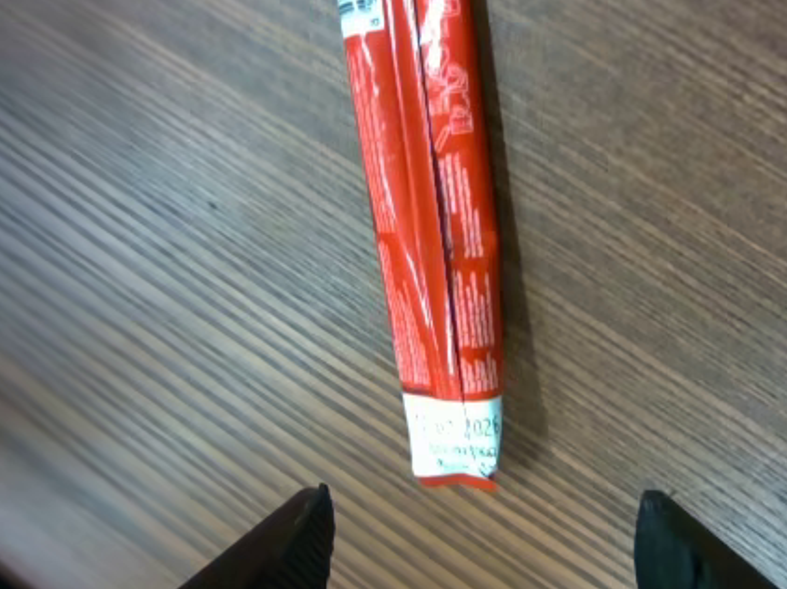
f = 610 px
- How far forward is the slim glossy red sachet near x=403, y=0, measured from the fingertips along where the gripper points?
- roughly 2.6in
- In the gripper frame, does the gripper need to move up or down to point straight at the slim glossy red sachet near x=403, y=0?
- up
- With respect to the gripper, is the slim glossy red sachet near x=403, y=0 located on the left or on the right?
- left
